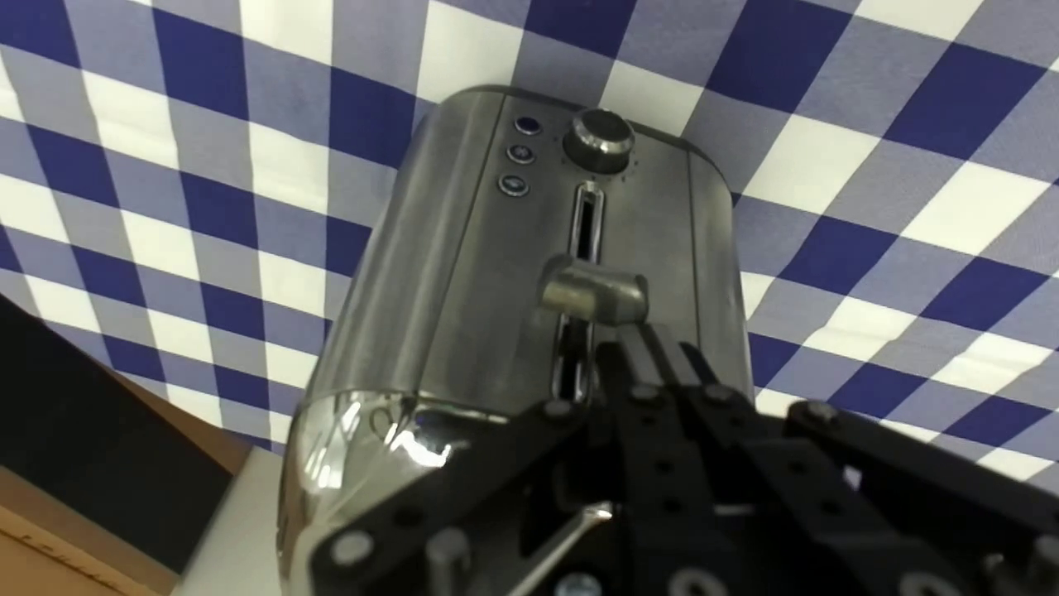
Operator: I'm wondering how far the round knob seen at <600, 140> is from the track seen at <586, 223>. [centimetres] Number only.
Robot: 3.4
